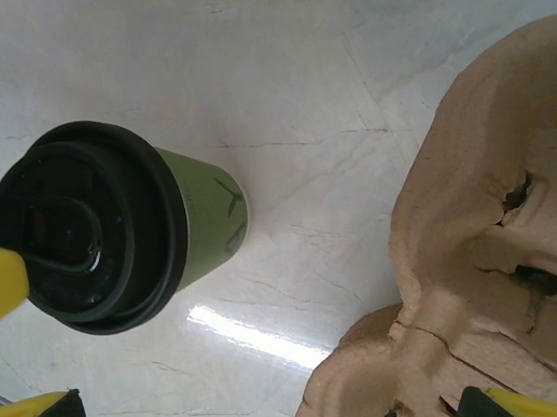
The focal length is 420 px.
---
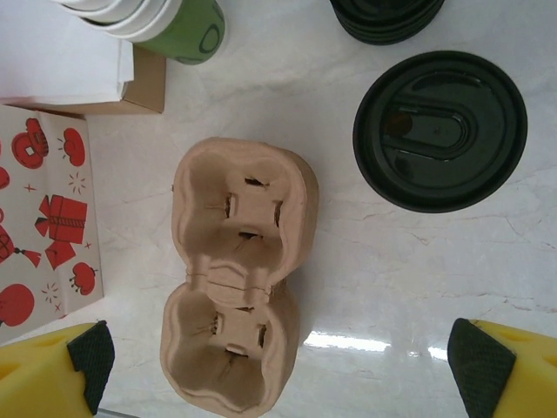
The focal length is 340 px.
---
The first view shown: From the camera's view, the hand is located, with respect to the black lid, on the right.
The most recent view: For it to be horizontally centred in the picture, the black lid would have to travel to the left.
